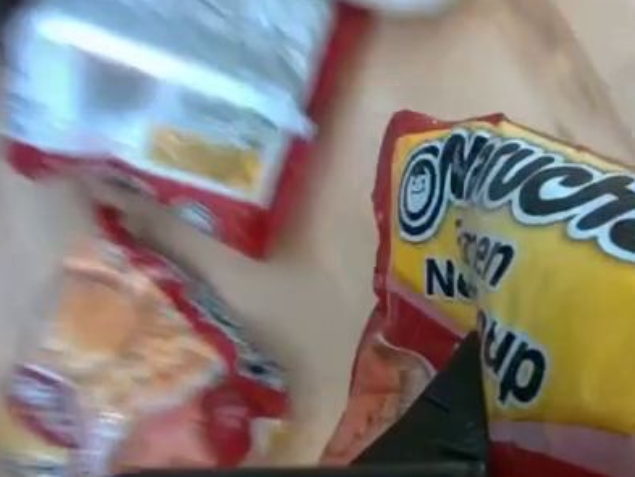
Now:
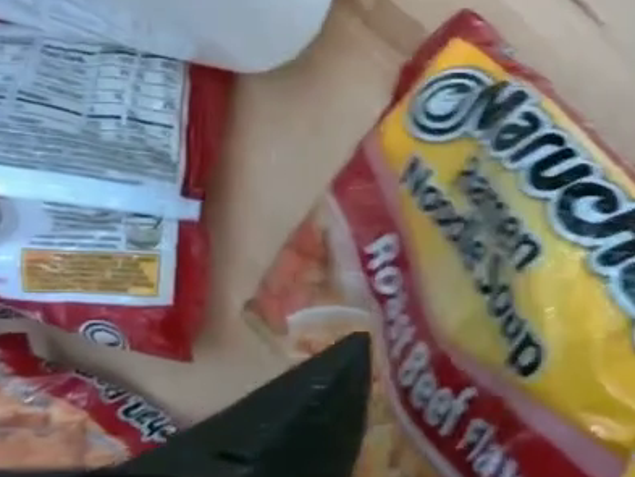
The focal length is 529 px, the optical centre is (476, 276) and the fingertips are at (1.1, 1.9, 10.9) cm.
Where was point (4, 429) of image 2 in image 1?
[90, 282]
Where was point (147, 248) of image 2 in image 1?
[255, 148]
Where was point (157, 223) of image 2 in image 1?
[269, 127]
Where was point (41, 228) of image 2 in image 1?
[172, 109]
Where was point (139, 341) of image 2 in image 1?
[225, 232]
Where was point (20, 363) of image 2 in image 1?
[116, 231]
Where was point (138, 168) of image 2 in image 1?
[267, 72]
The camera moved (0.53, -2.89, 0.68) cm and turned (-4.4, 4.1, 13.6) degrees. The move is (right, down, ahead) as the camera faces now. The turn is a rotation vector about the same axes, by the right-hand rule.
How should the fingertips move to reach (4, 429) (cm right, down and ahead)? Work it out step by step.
Same point in image 1: (90, 282)
Lens distortion: small
Without the rotation = (90, 282) rotated by (4.4, -4.1, -13.6) degrees = (39, 341)
Parallax in y = 341 - 429 = -88 px
Pixels from centre = 341 - 276 = 65 px
Depth = (focal length · move down - pixels from centre · move ahead) / parallax = (529 · (-2.89) - 65 · 0.68) / (-88) = (-1528.81 - 44.2) / (-88) = -1573.01 / (-88) = 17.9 cm
Right of the camera ≈ -16.2 cm
Down from the camera ≈ 5.2 cm
From the fingertips = (right, down, depth) - fingertips = (-16.2, 5.2, 17.9) - (1.1, 1.9, 10.9) = (-17.3, 3.3, 7.0) cm
Between the fingers? no
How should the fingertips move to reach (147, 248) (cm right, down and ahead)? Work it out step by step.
Same point in image 1: (255, 148)
Lens distortion: small
Without the rotation = (255, 148) rotated by (4.4, -4.1, -13.6) degrees = (174, 163)
Parallax in y = 163 - 248 = -85 px
Pixels from centre = 163 - 276 = -113 px
Depth = (focal length · move down - pixels from centre · move ahead) / parallax = (529 · (-2.89) - (-113) · 0.68) / (-85) = (-1528.81 - (-76.84)) / (-85) = -1451.97 / (-85) = 17.1 cm
Right of the camera = (x - centre x) · depth / focal length = (147 - 476) · 17.1 / 529 = -10.6 cm
Down from the camera = (y - centre y) · depth / focal length = (248 - 276) · 17.1 / 529 = -0.9 cm
From the fingertips = (right, down, depth) - fingertips = (-10.6, -0.9, 17.1) - (1.1, 1.9, 10.9) = (-11.7, -2.8, 6.2) cm
Between the fingers? no
